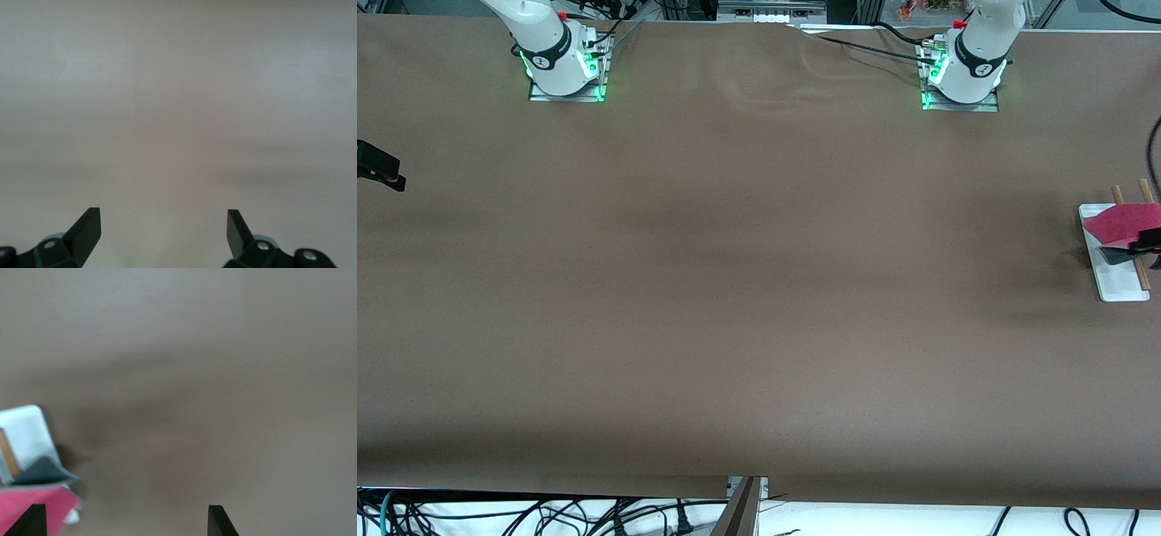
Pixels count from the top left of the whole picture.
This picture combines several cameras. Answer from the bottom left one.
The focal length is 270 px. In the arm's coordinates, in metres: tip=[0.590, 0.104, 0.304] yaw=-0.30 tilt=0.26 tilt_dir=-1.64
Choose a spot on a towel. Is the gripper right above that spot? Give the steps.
Towel: pixel (4, 510)
Spot straight below the gripper: (128, 381)
Offset right in the picture ≈ -0.169 m
Offset up in the picture ≈ -0.131 m
Picture right, in the arm's axes = (cos(yaw), sin(yaw)) = (cos(-0.30), sin(-0.30)) = (0.955, -0.296)
Picture up, in the arm's axes = (-sin(yaw), cos(yaw)) = (0.296, 0.955)
Move = offset right × picture right + offset up × picture up = -0.169 × (0.955, -0.296) + (-0.131) × (0.296, 0.955) = (-0.200, -0.075) m
Target = tip + move = (0.590, 0.104) + (-0.200, -0.075) = (0.390, 0.029) m
Length of the move = √((-0.200)² + (-0.075)²) = 0.214 m
Lined up (within 0.02 m)? 0.214 ≥ 0.02, so no
